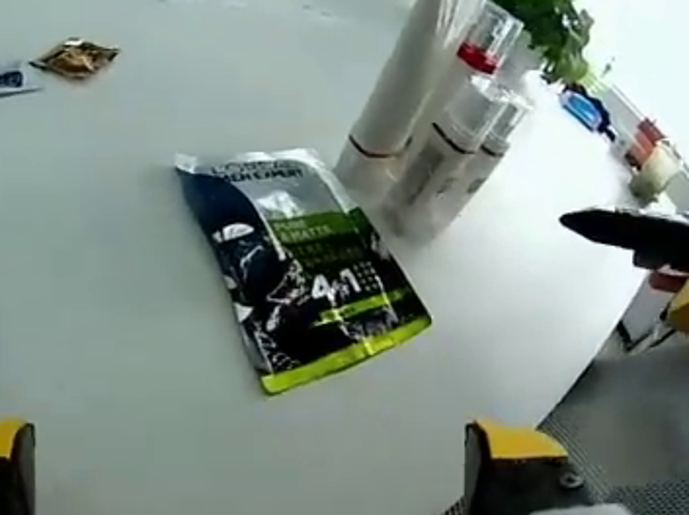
the spot at pixel (287, 104) to the spot at pixel (67, 504) dist (cm)	34.0
depth to the spot at pixel (170, 473) (cm)	14.3
depth to the spot at pixel (287, 104) (cm)	34.9
